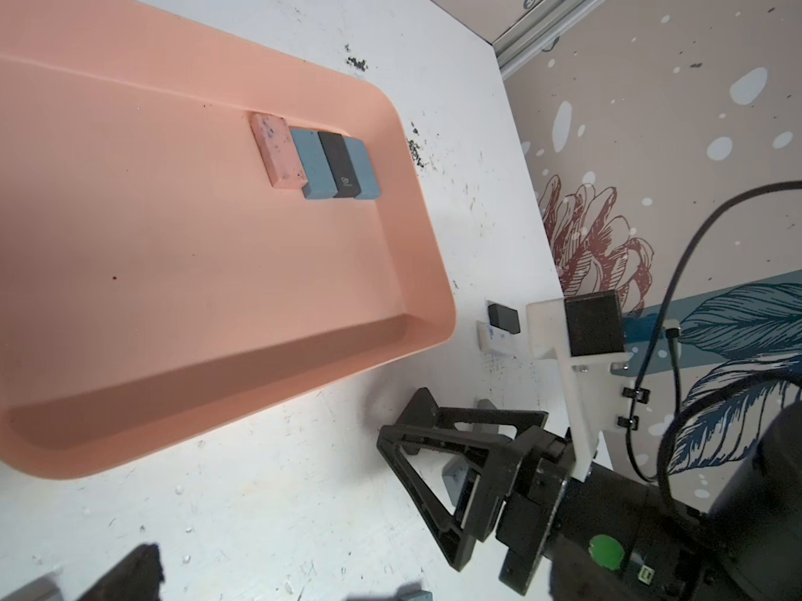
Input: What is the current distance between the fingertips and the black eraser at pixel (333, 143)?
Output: 10.7in
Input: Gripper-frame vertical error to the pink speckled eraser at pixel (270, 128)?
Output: up 3.3in
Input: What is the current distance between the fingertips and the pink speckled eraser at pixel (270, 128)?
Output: 9.7in
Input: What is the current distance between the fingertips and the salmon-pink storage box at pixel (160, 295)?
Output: 6.2in
